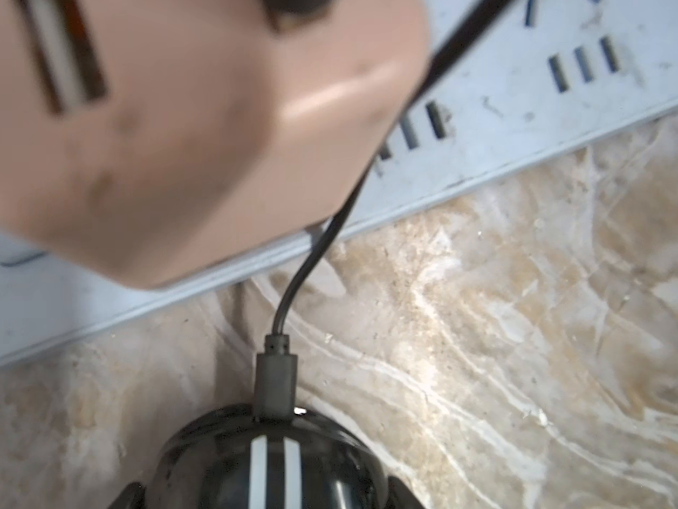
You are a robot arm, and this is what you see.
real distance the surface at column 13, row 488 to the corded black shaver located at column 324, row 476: 3.2 in.
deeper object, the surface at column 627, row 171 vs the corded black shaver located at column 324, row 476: The surface at column 627, row 171.
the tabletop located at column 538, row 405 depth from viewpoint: 4.5 in.
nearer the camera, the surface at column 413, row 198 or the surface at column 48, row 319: The surface at column 48, row 319.
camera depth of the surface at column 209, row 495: 2.5 in.
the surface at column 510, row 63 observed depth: 3.6 in.
